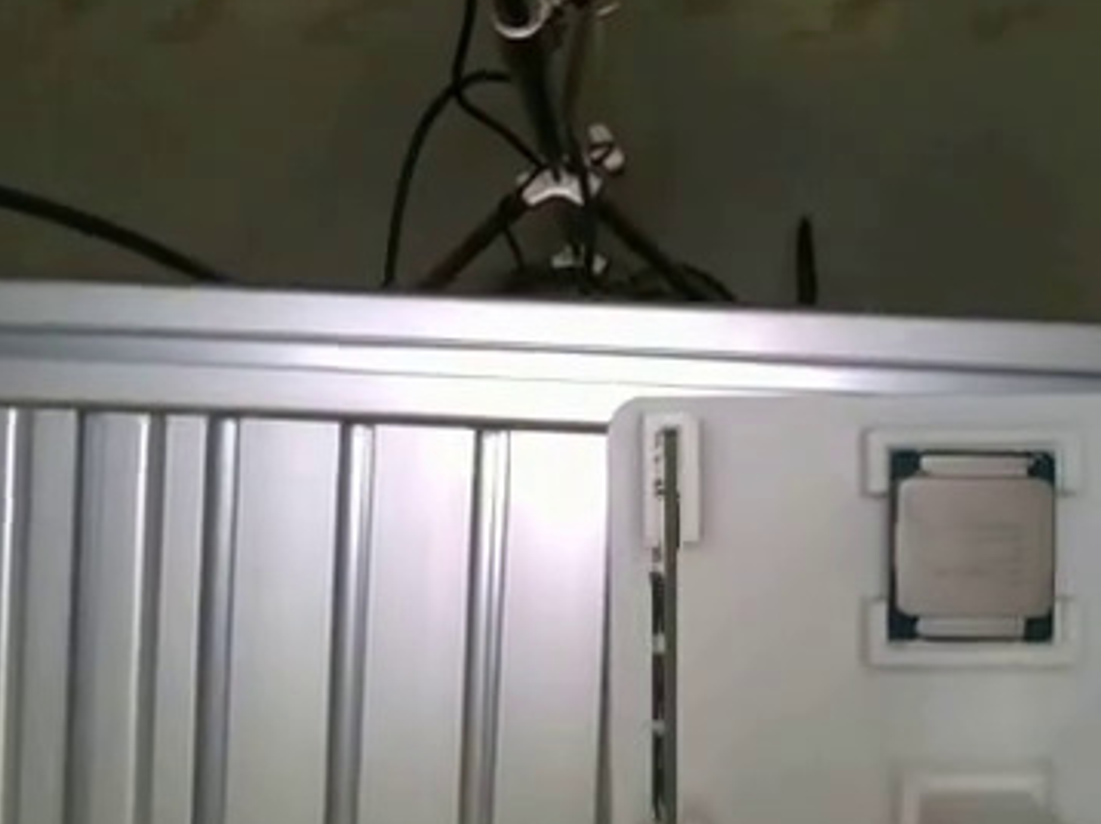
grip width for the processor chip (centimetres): 4.3
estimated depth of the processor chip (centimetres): 32.7
